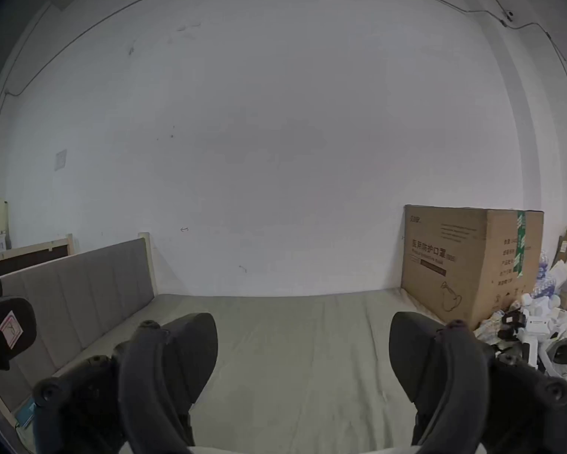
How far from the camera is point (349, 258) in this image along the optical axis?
3.656ft

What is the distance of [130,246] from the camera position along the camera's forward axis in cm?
93.7

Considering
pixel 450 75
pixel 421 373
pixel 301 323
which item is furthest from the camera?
pixel 450 75

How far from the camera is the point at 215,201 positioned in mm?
1098

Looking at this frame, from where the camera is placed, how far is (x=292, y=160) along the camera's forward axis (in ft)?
3.505

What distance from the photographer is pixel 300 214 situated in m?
1.096

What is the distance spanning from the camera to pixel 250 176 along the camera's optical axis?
1081 millimetres

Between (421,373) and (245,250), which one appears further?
(245,250)

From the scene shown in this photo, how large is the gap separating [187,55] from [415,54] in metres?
1.545

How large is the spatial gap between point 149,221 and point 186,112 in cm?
67.9

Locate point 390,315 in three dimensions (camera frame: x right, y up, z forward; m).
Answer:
(0.473, -0.400, 0.815)

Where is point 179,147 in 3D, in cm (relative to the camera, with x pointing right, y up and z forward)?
(-60.1, 44.6, 107.2)

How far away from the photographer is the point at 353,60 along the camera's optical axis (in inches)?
38.70

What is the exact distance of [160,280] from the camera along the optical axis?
115.5cm

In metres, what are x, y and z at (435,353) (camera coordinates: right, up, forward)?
(0.056, -0.049, 0.057)

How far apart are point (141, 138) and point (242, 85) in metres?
0.702

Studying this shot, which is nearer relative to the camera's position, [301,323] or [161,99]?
[301,323]

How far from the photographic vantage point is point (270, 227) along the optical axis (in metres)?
1.107

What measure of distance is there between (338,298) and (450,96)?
1.534 m

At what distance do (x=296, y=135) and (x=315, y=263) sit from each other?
0.695 m

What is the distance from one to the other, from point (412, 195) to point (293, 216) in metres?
0.701

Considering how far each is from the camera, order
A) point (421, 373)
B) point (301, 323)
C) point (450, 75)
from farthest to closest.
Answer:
point (450, 75) → point (301, 323) → point (421, 373)
